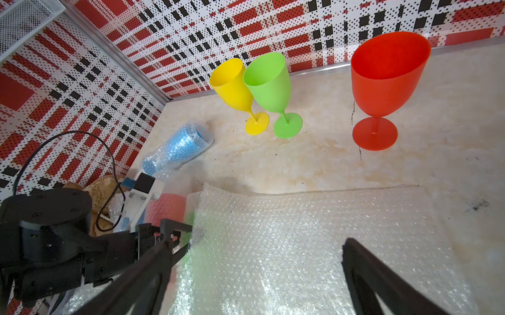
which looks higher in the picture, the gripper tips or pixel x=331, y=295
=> the gripper tips
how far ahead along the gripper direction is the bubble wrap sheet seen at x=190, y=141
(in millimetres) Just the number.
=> 384
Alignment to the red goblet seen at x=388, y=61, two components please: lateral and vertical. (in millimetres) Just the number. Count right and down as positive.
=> +188, -87
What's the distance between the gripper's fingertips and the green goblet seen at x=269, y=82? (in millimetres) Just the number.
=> 270
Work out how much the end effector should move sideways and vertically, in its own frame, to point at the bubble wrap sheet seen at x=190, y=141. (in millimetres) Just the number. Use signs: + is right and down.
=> -179, +97
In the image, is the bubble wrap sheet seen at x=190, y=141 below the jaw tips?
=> no
